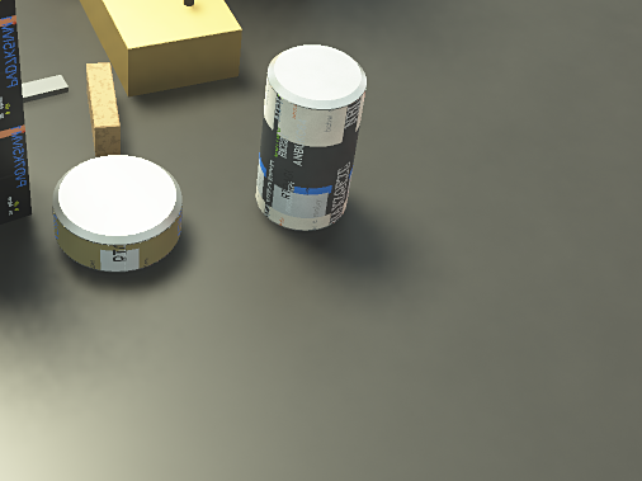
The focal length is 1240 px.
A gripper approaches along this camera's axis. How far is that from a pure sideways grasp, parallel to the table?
46°
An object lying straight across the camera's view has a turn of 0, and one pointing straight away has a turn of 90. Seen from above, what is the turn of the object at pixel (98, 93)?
78°
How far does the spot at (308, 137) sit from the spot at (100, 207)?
14.6 centimetres
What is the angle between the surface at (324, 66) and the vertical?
90°
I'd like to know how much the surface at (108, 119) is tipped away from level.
2°
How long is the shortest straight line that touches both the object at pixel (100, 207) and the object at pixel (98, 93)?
3.2 centimetres
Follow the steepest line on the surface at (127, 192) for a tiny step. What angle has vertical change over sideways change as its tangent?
0°
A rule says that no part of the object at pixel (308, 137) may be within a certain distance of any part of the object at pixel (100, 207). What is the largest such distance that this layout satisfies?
5.6 centimetres
